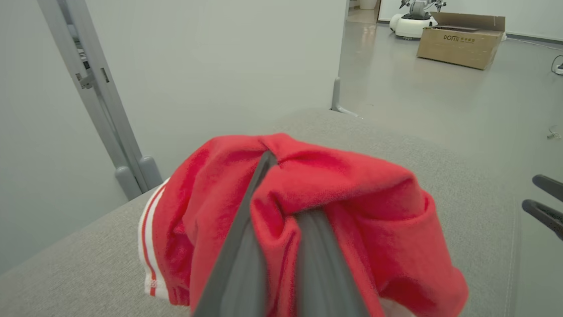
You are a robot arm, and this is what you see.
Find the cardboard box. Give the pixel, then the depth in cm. (459, 47), 209 cm
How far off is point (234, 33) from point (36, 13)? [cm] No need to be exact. 47 cm
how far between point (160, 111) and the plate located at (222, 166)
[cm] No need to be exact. I don't see a plate.
